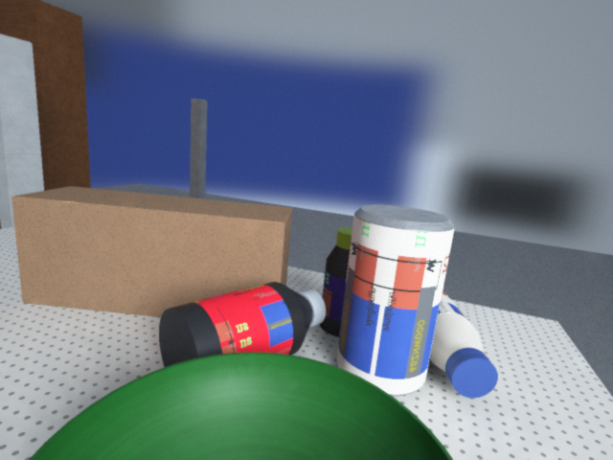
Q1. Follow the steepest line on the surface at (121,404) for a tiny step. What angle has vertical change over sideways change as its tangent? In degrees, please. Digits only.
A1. 76

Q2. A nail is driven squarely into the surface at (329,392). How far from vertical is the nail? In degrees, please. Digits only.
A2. 66

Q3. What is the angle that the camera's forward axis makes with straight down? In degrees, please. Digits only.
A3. 76

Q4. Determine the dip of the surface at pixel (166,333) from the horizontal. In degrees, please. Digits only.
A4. 90

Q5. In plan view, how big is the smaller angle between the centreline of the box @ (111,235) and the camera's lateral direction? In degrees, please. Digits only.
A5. 3

